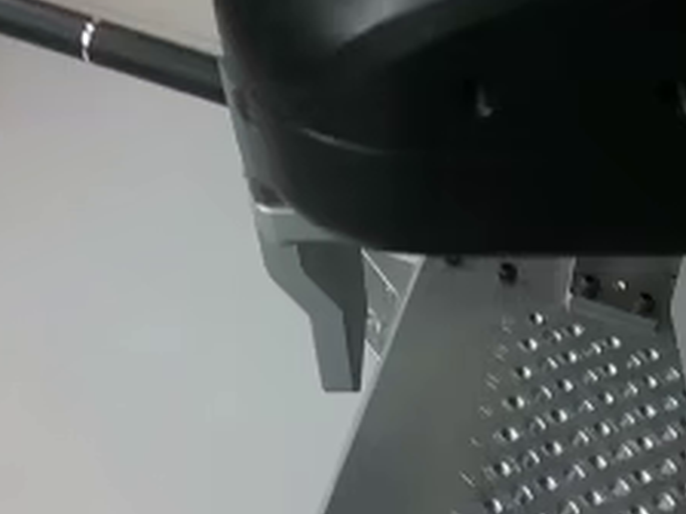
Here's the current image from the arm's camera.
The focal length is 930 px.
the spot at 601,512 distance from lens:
36.5 cm
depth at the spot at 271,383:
49.9 cm
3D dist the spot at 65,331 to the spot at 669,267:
32.3 cm
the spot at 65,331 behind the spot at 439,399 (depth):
11.2 cm
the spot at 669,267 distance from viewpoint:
48.7 cm
